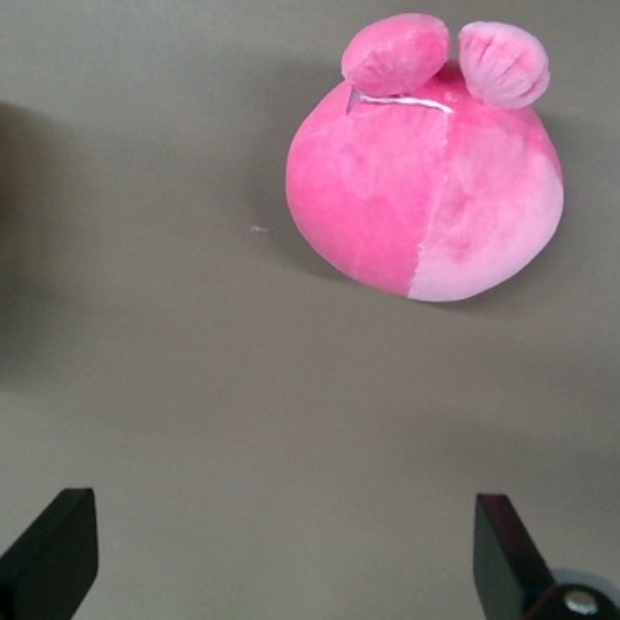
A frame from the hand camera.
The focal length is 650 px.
Operator: Wider than 26 centimeters? I mean the toy at 424,180. (yes/no)
Robot: No
Operator: Say the depth of the toy at 424,180.
Robot: 38.1 centimeters
